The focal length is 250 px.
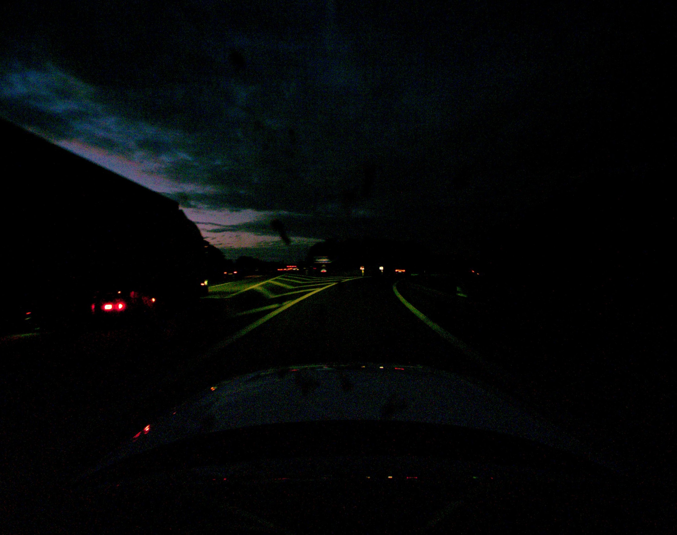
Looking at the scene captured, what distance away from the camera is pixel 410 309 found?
906 centimetres

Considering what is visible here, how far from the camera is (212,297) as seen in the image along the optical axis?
13152 mm

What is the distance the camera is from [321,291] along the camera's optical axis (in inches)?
577

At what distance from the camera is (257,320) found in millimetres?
6997

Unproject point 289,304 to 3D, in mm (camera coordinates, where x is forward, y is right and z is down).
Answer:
(9693, -2057, 1472)

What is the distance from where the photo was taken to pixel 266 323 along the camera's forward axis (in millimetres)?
6706

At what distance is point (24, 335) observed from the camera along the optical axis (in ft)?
16.8

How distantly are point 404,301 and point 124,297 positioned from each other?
9906 millimetres

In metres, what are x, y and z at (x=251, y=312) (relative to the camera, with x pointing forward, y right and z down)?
(8.34, -3.01, 1.50)

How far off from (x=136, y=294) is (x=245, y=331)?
4.29 meters

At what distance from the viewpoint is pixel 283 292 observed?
1382cm

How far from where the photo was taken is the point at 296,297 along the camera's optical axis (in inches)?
462

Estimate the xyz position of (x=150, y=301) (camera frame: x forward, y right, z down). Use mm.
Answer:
(8057, -6131, 1099)

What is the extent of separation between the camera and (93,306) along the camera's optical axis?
5798mm
